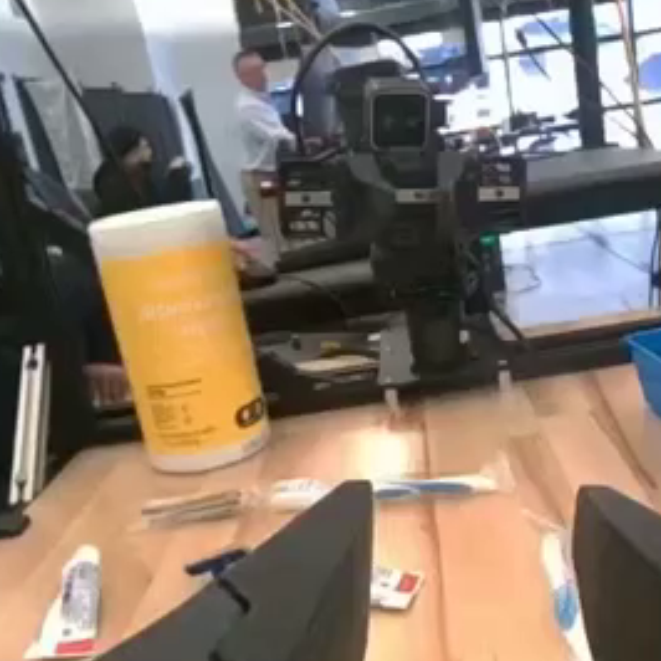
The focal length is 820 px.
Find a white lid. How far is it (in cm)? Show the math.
Position in the image: (130, 234)
Opposite edges: (94, 242), (223, 216)
Size in the image = √((223 - 94)² + (242 - 216)²) = 132 px
Real size ≈ 10.1 cm
Distance = focal length · real size / size in the image = 820 · 10.1 / 132 = 62.7 cm
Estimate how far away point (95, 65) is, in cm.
420.2
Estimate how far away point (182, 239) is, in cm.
62.9
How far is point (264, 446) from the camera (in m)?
0.71
